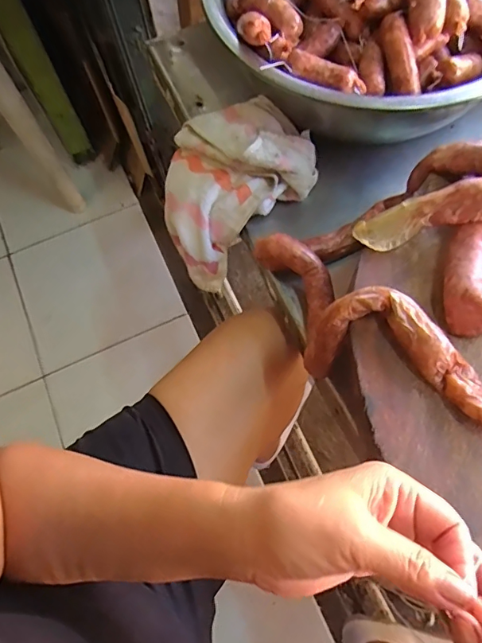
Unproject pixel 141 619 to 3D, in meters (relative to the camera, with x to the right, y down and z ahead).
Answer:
(-0.074, 0.223, 0.351)

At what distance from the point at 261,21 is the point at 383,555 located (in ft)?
1.569

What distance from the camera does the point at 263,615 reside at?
1.008 meters

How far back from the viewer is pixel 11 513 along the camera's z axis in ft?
0.980

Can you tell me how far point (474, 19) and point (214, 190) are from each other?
1.039 ft

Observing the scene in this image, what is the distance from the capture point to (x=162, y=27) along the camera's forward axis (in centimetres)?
108.7

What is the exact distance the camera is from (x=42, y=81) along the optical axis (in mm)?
1170

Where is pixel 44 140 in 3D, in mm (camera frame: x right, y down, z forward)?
(-530, -489, 1270)

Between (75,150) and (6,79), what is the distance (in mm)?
237

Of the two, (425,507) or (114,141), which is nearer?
(425,507)

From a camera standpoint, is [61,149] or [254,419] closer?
[254,419]

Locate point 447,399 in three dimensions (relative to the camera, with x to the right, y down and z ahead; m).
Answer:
(0.153, 0.058, 0.349)

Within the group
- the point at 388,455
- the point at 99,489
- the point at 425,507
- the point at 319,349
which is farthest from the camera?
the point at 319,349

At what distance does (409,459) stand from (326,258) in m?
0.239

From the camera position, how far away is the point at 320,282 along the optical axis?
481 mm

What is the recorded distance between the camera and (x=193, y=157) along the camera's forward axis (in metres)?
0.529

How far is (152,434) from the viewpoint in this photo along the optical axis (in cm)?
50.4

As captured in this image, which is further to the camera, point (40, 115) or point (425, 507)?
point (40, 115)

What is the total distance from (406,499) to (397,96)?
39.0 centimetres

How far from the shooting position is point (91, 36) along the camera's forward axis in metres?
1.076

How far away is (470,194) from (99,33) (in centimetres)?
101.5

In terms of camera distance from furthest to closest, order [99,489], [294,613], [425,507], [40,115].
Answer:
[40,115] → [294,613] → [99,489] → [425,507]

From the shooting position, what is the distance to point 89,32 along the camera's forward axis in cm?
106.8
